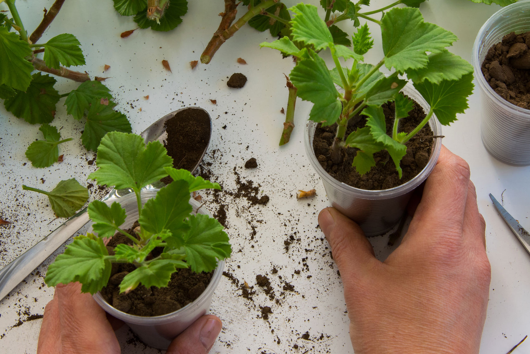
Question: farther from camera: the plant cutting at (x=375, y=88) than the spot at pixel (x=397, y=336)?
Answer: no

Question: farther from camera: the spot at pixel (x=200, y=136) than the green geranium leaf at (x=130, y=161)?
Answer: yes

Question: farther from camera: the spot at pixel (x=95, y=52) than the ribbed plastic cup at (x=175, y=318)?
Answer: yes

